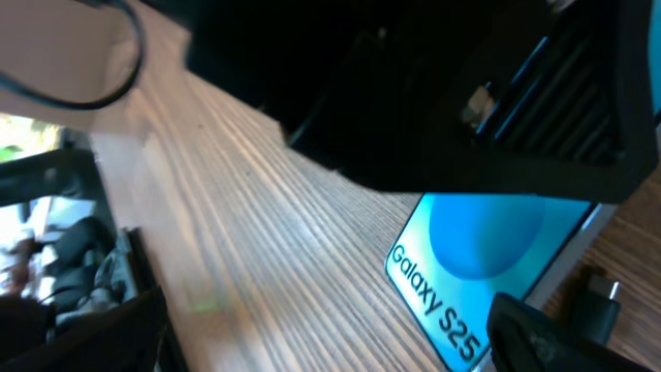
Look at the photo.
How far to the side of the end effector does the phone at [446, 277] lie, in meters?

0.046 meters to the right

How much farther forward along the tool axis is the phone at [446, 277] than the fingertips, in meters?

0.030 meters

